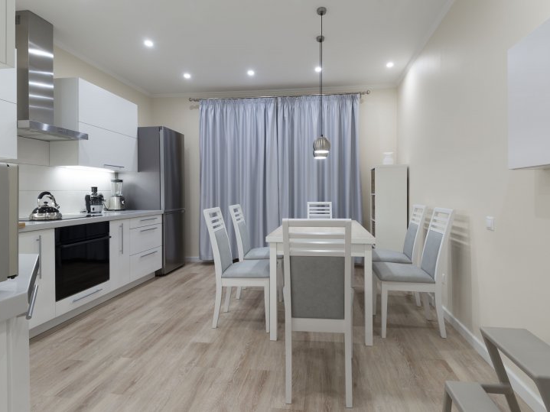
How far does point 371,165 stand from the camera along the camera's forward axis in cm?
537

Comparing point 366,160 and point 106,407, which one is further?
point 366,160

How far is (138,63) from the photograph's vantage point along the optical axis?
4373 millimetres

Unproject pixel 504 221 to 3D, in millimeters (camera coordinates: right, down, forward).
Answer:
(1509, 101, 2179)

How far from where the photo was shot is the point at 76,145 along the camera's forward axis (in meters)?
3.54

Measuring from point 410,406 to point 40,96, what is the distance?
4.01 m

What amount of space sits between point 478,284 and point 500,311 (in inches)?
13.7

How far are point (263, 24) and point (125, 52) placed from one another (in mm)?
1841

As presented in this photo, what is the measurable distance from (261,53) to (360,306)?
321cm

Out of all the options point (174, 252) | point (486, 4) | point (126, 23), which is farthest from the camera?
point (174, 252)

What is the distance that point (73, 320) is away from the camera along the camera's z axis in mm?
3122

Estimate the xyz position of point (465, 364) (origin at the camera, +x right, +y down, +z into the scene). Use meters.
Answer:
(1.33, 1.11, 2.30)

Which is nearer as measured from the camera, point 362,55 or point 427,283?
point 427,283

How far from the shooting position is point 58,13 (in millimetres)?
3125

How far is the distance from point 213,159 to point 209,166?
140 mm

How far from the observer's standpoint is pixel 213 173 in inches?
216

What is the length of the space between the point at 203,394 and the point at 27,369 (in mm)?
1304

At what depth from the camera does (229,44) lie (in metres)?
3.85

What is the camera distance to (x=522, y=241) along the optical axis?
6.48ft

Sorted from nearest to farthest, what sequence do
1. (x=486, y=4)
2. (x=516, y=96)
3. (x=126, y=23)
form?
(x=516, y=96) → (x=486, y=4) → (x=126, y=23)

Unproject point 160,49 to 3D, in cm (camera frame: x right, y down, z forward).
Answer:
(-139, -190, 394)

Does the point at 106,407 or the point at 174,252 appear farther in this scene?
the point at 174,252

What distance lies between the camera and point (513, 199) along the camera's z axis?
2.07m
